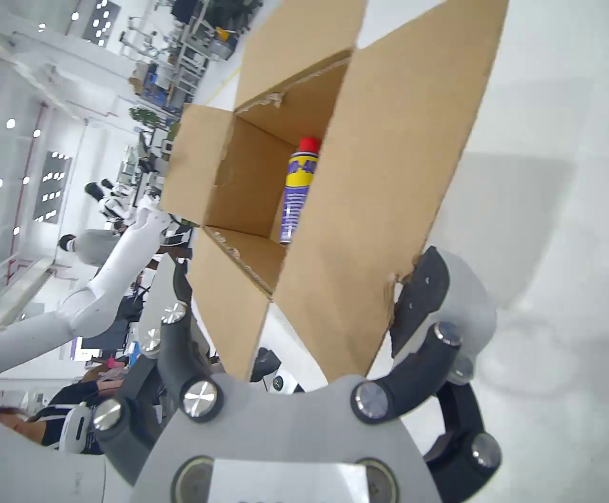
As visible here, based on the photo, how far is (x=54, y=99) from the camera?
16.681 feet

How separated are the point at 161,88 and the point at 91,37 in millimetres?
1902

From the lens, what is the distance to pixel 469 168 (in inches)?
9.52

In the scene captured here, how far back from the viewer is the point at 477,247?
22.6cm

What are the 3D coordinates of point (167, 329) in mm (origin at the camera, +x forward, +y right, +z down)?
(78, -45, 30)

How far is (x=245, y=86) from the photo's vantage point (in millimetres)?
378

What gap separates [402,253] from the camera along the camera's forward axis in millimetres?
116

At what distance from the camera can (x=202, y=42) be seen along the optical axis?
13.366 feet

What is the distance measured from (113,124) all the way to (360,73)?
26.874 feet

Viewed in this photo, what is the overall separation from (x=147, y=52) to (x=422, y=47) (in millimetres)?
7661

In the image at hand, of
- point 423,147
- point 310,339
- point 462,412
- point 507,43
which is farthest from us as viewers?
point 507,43

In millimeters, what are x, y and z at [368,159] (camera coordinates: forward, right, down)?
(149, 48, -56)

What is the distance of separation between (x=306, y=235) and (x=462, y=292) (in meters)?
0.130

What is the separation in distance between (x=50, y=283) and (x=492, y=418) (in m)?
8.221

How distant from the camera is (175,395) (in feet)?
0.204

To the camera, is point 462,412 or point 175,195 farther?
point 175,195

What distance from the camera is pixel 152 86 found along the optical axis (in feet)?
18.020

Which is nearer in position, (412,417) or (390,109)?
(390,109)

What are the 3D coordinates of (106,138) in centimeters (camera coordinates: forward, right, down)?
(572.4, -503.3, -278.4)

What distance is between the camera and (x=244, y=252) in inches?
13.60

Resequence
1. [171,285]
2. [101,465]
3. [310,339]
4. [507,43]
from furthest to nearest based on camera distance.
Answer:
1. [101,465]
2. [507,43]
3. [310,339]
4. [171,285]

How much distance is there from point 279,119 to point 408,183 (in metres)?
0.330

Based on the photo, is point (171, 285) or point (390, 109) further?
point (390, 109)
